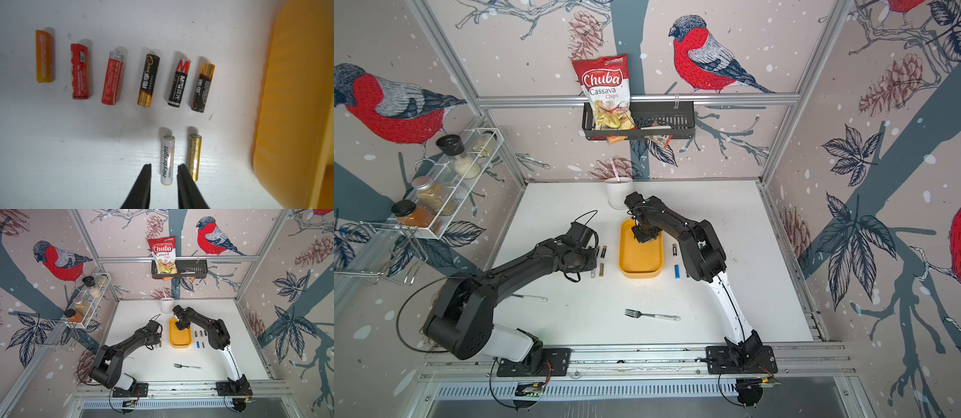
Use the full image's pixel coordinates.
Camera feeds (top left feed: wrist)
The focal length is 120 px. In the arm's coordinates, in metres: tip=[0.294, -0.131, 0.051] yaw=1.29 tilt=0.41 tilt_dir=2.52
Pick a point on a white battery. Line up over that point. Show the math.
White battery: at (167, 160)
Going straight down, the gripper lands at: (161, 150)
Error right in the image ~ 0.006 m
Error up in the image ~ -0.010 m
Image right, in the arm's axes = (cos(yaw), sin(yaw)) = (cos(1.29), sin(1.29)) = (0.277, 0.961)
Image up, in the arm's axes = (-sin(yaw), cos(yaw)) = (-0.961, 0.277)
Move = error right * image right + error up * image up = 0.006 * (0.277, 0.961) + (-0.010) * (-0.961, 0.277) = (0.011, 0.003) m
Goal = tip + move = (0.294, -0.131) + (0.011, 0.003) = (0.305, -0.128) m
Distance to move = sqrt(0.011**2 + 0.003**2) = 0.011 m
Lined up already (within 0.02 m)? 0.011 < 0.02, so yes
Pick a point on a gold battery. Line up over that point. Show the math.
Gold battery: at (194, 157)
Going straight down, the gripper lands at: (161, 150)
Error right in the image ~ 0.036 m
Error up in the image ~ -0.008 m
Image right, in the arm's axes = (cos(yaw), sin(yaw)) = (cos(1.29), sin(1.29)) = (0.277, 0.961)
Image up, in the arm's axes = (-sin(yaw), cos(yaw)) = (-0.961, 0.277)
Move = error right * image right + error up * image up = 0.036 * (0.277, 0.961) + (-0.008) * (-0.961, 0.277) = (0.018, 0.032) m
Goal = tip + move = (0.294, -0.131) + (0.018, 0.032) = (0.312, -0.099) m
Distance to move = sqrt(0.018**2 + 0.032**2) = 0.037 m
Lined up already (within 0.02 m)? 0.037 >= 0.02, so no
